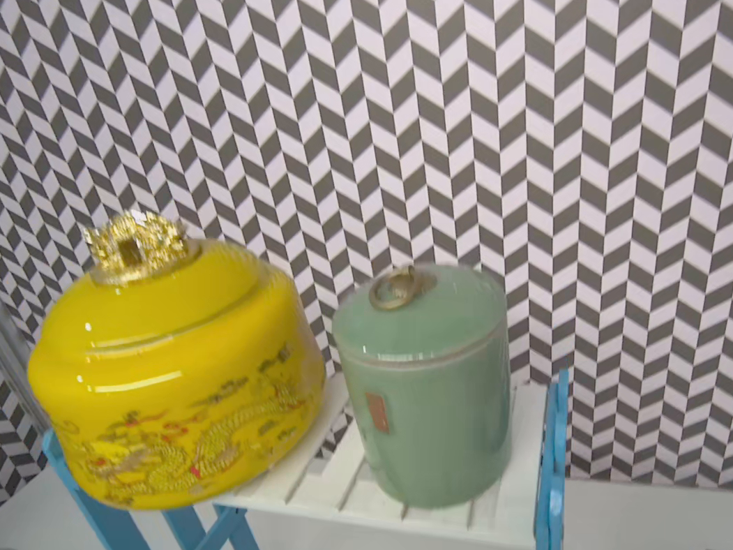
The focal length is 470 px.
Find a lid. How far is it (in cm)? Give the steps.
Pixel: (427, 310)
Edges: (332, 326), (504, 299)
Span in pixels = √((504 - 332)² + (326 - 299)²) = 174 px
Real span ≈ 7.6 cm
Distance from the camera = focal length · real span / span in pixels = 470 · 7.6 / 174 = 20.5 cm
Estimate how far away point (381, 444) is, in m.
0.211
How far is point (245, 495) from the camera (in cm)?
24.9
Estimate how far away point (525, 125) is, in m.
0.433
